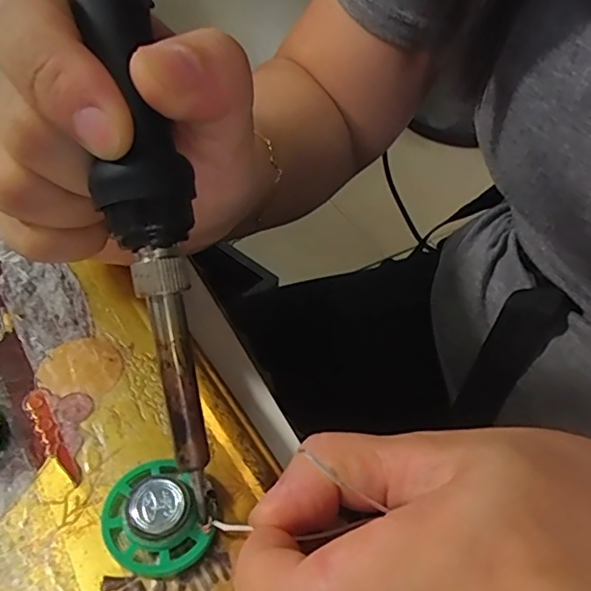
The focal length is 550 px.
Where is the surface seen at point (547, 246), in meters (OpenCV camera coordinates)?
(0.137, -0.027, 0.302)

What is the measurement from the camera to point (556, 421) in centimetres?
28.0

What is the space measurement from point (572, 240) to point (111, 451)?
0.193 metres

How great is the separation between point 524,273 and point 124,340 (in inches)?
9.54

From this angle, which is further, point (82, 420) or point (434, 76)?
point (434, 76)

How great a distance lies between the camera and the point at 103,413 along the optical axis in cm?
15.5

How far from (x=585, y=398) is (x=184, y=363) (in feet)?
0.756

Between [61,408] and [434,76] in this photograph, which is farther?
[434,76]

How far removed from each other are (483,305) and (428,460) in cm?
22.0

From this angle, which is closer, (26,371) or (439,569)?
(439,569)

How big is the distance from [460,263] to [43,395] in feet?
0.947

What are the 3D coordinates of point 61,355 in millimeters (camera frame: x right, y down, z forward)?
(-73, 19, 167)

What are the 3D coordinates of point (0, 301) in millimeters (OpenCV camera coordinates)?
(-99, 2, 182)

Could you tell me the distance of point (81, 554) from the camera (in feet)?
0.426

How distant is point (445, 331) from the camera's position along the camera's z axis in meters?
0.365

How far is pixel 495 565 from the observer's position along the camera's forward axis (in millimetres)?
89

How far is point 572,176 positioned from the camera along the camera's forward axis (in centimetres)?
21.1

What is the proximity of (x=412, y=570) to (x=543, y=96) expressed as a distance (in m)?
0.195

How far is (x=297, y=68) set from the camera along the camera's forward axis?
33.0cm

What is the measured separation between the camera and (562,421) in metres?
0.278

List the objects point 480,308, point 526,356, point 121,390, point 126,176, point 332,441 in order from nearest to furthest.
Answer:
1. point 126,176
2. point 332,441
3. point 121,390
4. point 526,356
5. point 480,308

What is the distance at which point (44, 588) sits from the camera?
0.408ft

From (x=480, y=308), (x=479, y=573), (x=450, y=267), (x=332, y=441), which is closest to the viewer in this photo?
(x=479, y=573)
